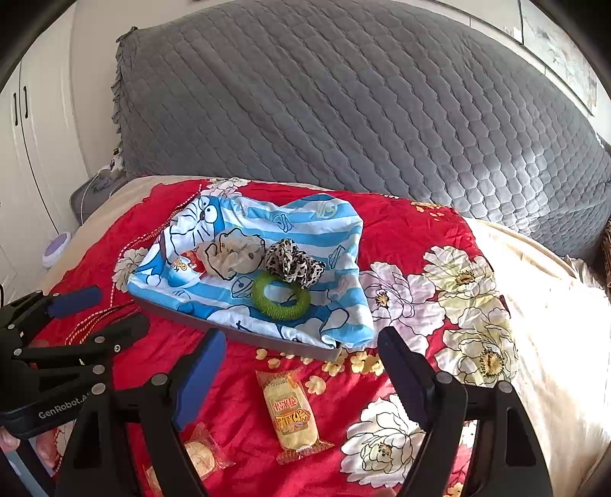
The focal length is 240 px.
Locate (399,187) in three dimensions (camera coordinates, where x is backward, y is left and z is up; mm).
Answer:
(-541, -245, 204)

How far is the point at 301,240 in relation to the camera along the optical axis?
0.380 meters

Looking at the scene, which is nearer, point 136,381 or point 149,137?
point 136,381

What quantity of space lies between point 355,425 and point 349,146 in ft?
1.819

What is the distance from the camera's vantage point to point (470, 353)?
0.762ft

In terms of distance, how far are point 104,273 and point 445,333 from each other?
558 mm

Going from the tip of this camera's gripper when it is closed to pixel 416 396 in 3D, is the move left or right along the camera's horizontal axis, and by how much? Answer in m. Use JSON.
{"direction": "right", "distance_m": 0.039}

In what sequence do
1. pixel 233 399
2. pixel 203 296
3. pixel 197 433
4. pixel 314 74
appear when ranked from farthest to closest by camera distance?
pixel 314 74, pixel 203 296, pixel 233 399, pixel 197 433

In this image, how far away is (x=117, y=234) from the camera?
37.7 centimetres

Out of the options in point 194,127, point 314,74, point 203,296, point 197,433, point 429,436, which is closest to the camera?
point 429,436

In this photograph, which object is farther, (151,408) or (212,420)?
(212,420)

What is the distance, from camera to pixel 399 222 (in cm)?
40.8

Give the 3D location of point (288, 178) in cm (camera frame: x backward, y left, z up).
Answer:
(-58.6, 3.9, 23.2)

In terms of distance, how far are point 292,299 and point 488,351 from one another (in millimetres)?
280

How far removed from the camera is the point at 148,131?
530mm

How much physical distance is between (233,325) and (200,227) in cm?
22.8

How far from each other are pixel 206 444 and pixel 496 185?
80.1 centimetres

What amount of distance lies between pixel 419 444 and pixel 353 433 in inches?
2.88

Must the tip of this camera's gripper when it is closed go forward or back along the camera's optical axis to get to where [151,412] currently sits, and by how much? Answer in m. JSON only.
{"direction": "back", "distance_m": 0.075}

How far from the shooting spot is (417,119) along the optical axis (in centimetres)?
43.0

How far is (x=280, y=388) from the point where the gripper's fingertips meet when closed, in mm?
116

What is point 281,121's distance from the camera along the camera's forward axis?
49.5cm

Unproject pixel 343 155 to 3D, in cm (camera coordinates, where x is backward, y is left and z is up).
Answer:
(-52.4, -9.7, 27.4)

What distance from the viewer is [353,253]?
298 mm

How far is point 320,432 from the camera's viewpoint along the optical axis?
0.190 metres

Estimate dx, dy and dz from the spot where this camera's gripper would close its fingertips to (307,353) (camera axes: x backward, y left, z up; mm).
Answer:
(-118, -3, -59)
